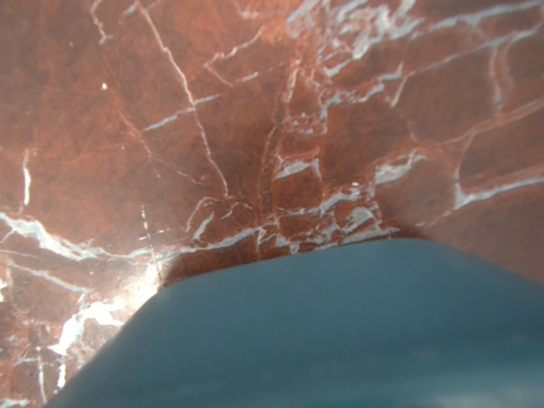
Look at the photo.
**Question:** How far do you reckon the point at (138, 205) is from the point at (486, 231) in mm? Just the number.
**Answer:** 132

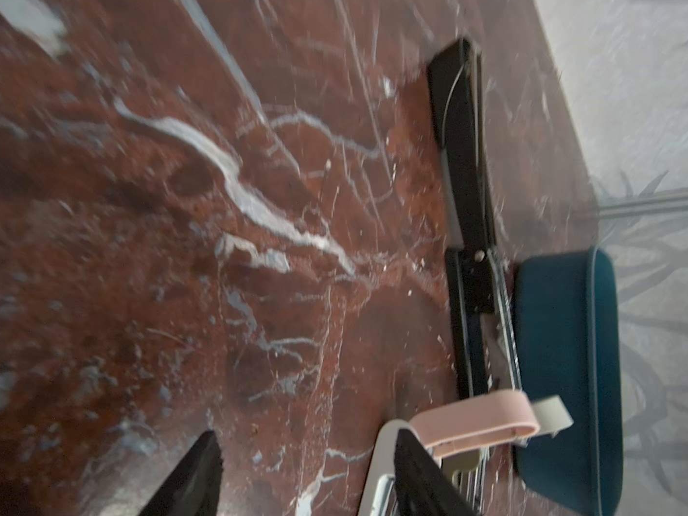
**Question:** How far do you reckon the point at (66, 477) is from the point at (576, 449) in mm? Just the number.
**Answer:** 367

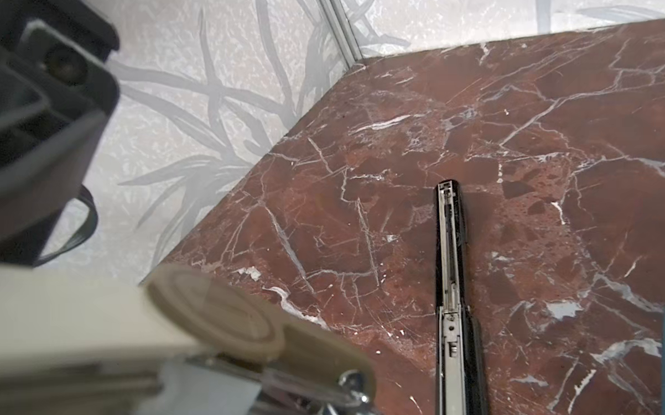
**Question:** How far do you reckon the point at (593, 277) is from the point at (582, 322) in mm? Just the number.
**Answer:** 37

